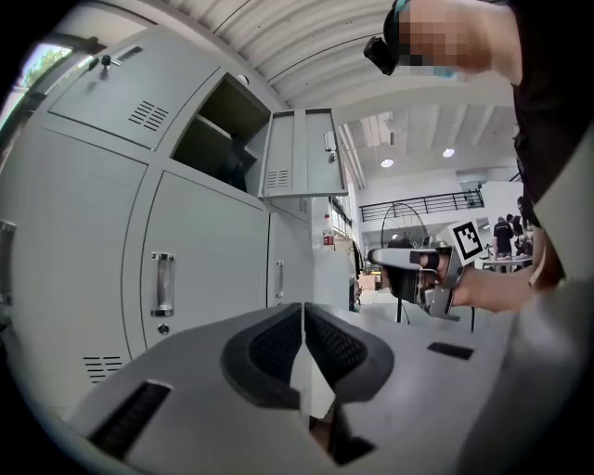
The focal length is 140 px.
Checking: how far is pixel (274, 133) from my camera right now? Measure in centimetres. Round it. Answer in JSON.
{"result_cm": 47}
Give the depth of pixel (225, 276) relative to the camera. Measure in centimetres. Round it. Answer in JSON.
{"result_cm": 28}
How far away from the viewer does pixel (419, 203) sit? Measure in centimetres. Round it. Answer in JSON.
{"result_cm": 424}
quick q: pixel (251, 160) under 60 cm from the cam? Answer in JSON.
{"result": true}
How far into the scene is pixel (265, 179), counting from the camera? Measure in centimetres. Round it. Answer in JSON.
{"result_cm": 43}
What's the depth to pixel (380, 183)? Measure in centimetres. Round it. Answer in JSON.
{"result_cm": 506}
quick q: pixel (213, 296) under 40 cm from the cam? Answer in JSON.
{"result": true}
